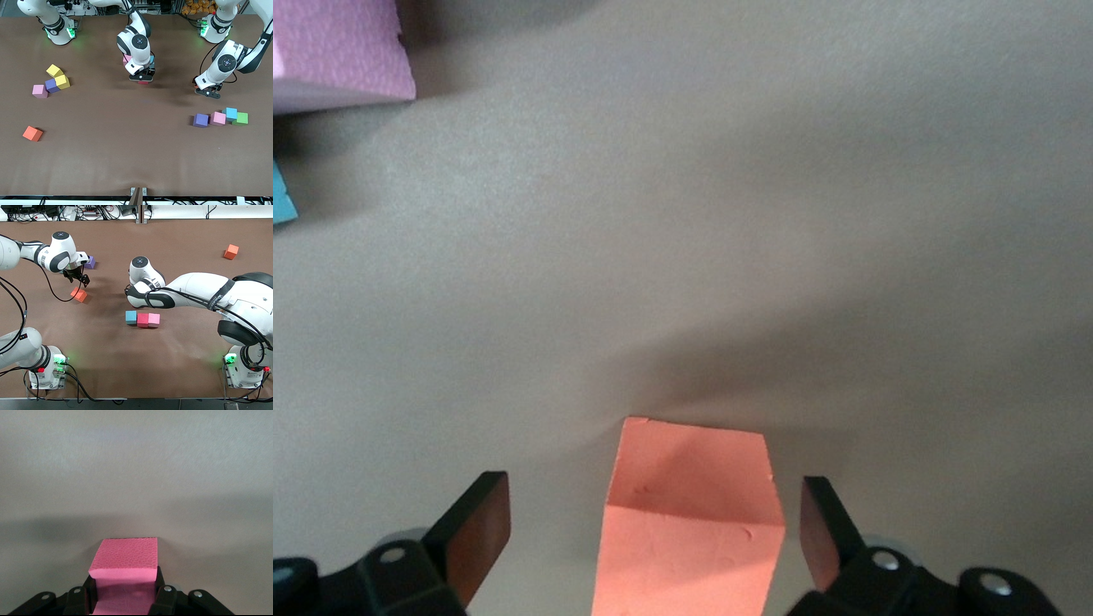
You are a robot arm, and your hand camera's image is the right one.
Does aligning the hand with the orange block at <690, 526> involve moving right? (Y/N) Y
